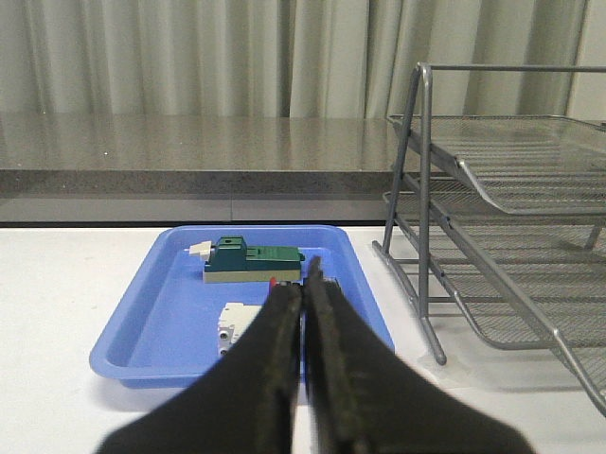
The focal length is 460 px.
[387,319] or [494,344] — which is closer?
[494,344]

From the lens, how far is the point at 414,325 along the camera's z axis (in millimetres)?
498

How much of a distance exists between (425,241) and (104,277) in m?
0.395

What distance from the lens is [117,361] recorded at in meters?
0.406

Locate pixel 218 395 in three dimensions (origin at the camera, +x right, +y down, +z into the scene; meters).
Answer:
(-0.012, 0.027, 0.067)

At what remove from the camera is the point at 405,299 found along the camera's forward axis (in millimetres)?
552

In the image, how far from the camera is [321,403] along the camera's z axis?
79 mm

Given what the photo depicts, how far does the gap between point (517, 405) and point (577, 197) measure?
0.608 ft

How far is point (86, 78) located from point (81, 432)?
3.659 ft

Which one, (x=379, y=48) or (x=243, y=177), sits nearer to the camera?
(x=243, y=177)

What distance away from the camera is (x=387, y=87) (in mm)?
1277

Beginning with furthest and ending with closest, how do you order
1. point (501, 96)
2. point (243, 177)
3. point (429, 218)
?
point (501, 96) → point (243, 177) → point (429, 218)

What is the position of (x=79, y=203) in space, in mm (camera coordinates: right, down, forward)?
(-352, -3, 733)

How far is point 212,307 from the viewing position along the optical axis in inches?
20.40

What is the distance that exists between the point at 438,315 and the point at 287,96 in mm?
911

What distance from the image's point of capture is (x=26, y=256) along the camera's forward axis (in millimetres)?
639

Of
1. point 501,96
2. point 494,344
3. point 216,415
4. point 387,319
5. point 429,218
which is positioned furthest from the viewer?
point 501,96

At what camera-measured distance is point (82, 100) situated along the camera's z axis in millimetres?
1263

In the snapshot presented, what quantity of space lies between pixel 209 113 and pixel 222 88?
90 millimetres

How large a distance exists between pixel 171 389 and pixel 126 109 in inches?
40.81

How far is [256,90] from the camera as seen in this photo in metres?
1.276

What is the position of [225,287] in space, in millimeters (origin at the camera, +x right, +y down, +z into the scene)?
(-94, 98, 563)

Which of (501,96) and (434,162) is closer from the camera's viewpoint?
(434,162)
